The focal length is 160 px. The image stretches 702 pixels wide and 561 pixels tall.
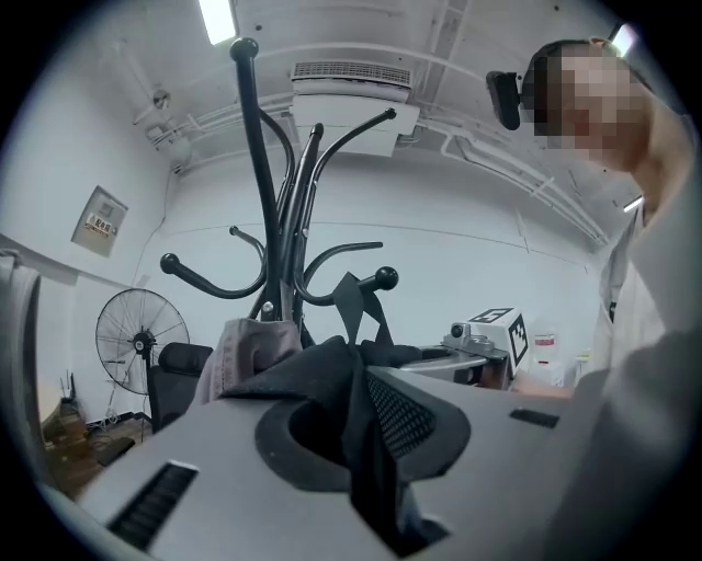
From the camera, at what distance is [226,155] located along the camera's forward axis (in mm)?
1327

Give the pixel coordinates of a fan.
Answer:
(142, 340)

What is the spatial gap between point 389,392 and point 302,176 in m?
0.283

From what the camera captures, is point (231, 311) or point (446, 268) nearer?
point (231, 311)

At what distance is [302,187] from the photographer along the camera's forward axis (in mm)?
217

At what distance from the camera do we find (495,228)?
1.426m

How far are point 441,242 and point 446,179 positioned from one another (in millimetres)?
831

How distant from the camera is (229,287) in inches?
44.90

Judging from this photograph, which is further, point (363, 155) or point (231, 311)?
point (363, 155)

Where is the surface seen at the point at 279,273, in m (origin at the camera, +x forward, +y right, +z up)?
(0.175, -0.082, 0.009)

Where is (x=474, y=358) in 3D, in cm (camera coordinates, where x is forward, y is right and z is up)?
(15.5, 14.0, -8.9)

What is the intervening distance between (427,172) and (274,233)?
1.936 m

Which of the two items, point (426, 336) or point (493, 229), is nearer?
point (426, 336)

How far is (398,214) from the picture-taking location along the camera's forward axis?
1.360m

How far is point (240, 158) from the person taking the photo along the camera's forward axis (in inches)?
55.39

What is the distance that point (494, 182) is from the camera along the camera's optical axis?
1.569 metres

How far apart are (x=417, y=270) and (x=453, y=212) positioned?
0.776 meters

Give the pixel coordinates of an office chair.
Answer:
[181, 373]

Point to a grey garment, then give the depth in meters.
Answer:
(248, 352), 0.105 meters

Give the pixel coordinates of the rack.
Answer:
[273, 220]

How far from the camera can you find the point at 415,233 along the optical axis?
1.333m
